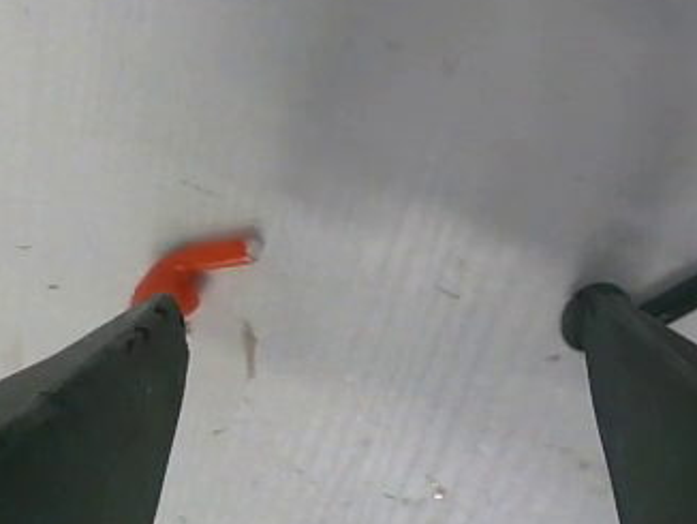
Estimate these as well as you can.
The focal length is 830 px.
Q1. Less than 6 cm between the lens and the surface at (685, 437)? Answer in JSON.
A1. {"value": false}

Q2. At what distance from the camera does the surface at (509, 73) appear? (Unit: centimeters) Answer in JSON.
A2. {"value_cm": 15.6}

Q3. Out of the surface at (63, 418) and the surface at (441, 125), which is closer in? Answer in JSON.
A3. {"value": "surface at (63, 418)"}

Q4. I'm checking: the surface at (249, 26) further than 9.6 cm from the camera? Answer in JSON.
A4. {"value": true}

